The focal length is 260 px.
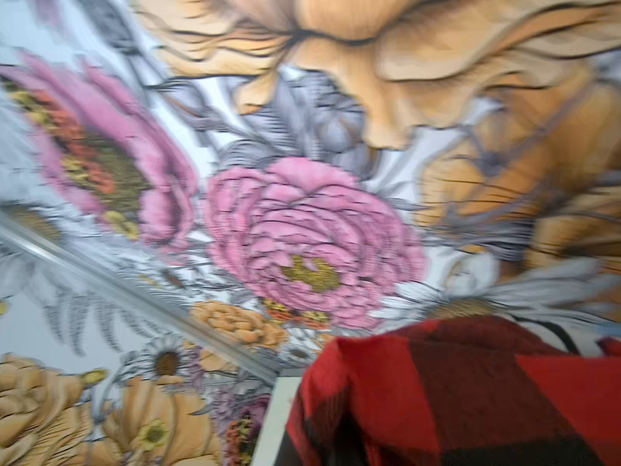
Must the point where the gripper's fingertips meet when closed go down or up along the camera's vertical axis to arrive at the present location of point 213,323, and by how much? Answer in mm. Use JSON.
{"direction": "down", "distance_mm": 169}

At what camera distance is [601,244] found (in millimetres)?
231

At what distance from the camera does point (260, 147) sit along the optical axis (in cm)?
27.0

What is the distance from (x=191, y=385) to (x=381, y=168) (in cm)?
73.4

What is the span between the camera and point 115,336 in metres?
0.625

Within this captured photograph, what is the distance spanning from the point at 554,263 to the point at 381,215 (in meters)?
0.182

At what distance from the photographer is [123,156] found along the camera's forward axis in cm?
33.8

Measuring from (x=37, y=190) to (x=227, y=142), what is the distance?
403 mm

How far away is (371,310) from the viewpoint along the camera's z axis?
421mm

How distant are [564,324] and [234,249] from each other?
18.06 inches

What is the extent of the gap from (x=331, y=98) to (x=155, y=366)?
728 mm

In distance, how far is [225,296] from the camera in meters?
0.544

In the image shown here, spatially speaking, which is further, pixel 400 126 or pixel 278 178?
pixel 278 178

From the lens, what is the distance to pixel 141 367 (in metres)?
0.637

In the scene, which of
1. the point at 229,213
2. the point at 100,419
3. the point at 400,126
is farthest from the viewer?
the point at 100,419

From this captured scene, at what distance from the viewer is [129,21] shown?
0.734ft

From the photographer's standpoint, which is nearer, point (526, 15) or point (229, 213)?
point (526, 15)

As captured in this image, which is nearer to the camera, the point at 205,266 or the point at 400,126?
the point at 400,126

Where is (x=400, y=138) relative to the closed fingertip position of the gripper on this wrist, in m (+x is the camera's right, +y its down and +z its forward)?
(0.075, -0.129, 0.130)

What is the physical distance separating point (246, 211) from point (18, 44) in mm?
257

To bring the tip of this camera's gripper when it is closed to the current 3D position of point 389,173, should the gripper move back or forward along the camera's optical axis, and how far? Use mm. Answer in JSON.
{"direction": "forward", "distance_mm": 155}

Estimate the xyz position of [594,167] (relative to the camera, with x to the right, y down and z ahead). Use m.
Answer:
(0.215, -0.047, 0.193)

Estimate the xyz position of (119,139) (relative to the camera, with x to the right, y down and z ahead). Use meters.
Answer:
(-0.225, -0.103, 0.319)

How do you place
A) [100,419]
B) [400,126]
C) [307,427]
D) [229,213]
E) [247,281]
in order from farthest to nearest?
[100,419] → [247,281] → [229,213] → [400,126] → [307,427]

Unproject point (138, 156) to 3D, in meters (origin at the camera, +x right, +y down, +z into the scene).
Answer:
(-0.211, -0.087, 0.331)

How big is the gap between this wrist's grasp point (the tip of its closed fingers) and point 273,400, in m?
0.774

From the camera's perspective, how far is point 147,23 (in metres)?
0.220
